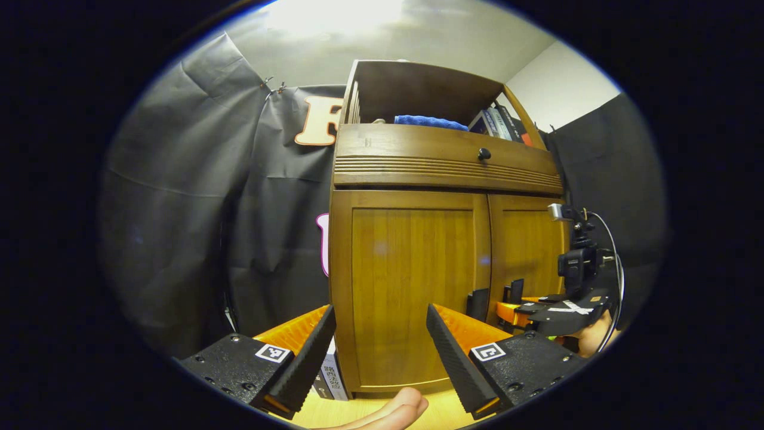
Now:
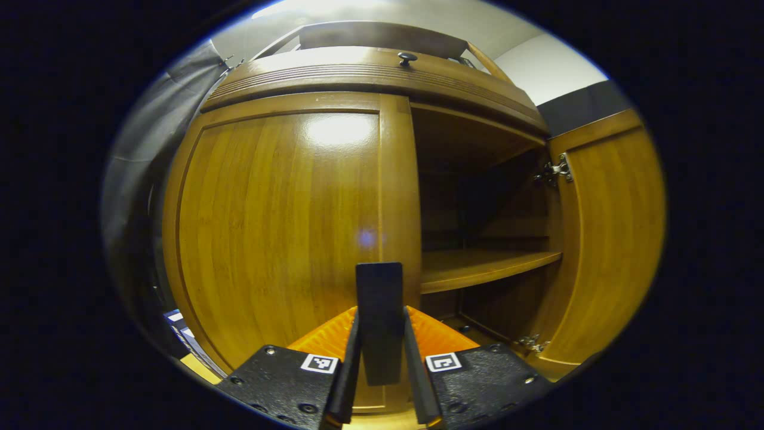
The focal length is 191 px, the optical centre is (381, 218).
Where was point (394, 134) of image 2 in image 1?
[481, 228]
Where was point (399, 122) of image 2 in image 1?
[483, 217]
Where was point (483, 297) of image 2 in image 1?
hidden
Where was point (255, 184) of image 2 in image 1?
[414, 257]
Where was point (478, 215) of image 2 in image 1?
hidden
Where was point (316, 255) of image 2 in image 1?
[446, 290]
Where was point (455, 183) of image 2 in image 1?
hidden
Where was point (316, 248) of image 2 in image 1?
[446, 287]
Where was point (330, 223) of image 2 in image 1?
[453, 275]
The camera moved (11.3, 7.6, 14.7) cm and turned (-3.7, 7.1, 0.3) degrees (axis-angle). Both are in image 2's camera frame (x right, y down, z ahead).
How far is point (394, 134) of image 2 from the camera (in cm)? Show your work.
In image 1: (481, 228)
Lens distortion: too large to triangulate
Depth ≈ 15.2 cm
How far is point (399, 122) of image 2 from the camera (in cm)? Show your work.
In image 1: (483, 217)
Lens distortion: too large to triangulate
Depth ≈ 15.5 cm
